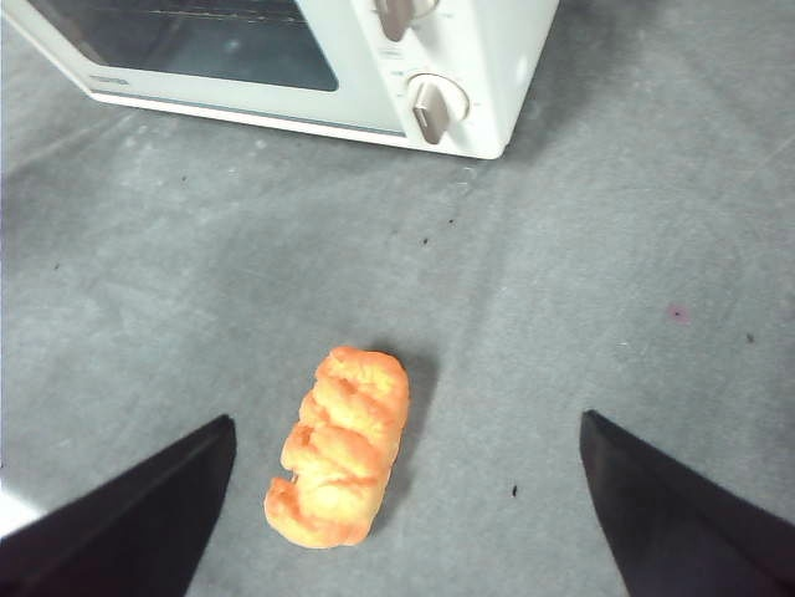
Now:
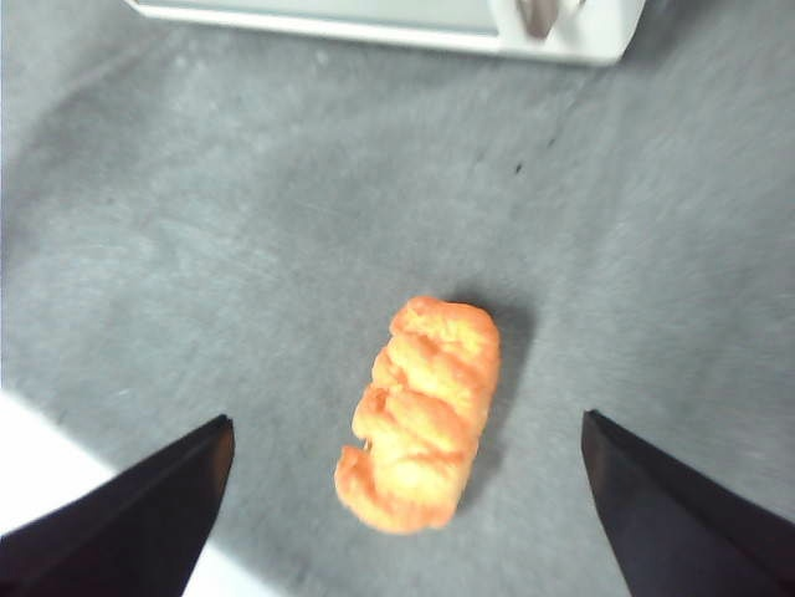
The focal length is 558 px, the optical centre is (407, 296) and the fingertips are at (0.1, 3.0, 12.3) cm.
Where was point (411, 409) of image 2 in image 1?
[332, 441]
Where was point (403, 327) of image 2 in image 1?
[326, 373]
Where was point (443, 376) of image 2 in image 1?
[359, 411]
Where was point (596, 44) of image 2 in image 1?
[480, 149]
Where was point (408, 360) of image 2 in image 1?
[329, 399]
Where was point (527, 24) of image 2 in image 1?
[424, 133]
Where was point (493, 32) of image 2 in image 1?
[401, 134]
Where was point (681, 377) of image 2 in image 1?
[550, 409]
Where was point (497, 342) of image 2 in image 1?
[405, 383]
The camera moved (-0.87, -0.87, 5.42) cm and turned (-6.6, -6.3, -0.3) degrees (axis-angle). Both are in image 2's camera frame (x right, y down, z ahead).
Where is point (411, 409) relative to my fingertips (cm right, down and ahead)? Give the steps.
Same point in image 1: (332, 441)
Lens distortion: small
Without the rotation = (332, 441) rotated by (6.6, 6.3, 0.3) degrees = (394, 373)
Parallax in y = 373 − 409 = -36 px
Pixels from centre = 373 − 296 = 77 px
Depth = (focal length × move down − pixels from centre × move ahead) / parallax = (558 × (-0.87) − 77 × 5.42) / (-36) = (-485.46 − 417.34) / (-36) = -902.8 / (-36) = 25.1 cm
Right of the camera = (x − centre x) × depth / focal length = (411 − 407) × 25.1 / 558 = 0.2 cm
Down from the camera = (y − centre y) × depth / focal length = (409 − 296) × 25.1 / 558 = 5.1 cm
Offset = (right, down, depth) − fingertips = (0.2, 5.1, 25.1) − (0.1, 3.0, 12.3) = (0.1, 2.1, 12.8) cm
Between the fingers? no
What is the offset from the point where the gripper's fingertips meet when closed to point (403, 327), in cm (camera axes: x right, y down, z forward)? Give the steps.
Same point in image 1: (326, 373)
Lens distortion: small
Without the rotation = (326, 373) rotated by (6.6, 6.3, 0.3) degrees = (388, 307)
Parallax in y = 307 − 327 = -20 px
Pixels from centre = 307 − 296 = 11 px
Depth = (focal length × move down − pixels from centre × move ahead) / parallax = (558 × (-0.87) − 11 × 5.42) / (-20) = (-485.46 − 59.62) / (-20) = -545.08 / (-20) = 27.3 cm
Right of the camera = (x − centre x) × depth / focal length = (403 − 407) × 27.3 / 558 = -0.2 cm
Down from the camera = (y − centre y) × depth / focal length = (327 − 296) × 27.3 / 558 = 1.5 cm
Offset = (right, down, depth) − fingertips = (-0.2, 1.5, 27.3) − (0.1, 3.0, 12.3) = (-0.3, -1.5, 15.0) cm
Between the fingers? no
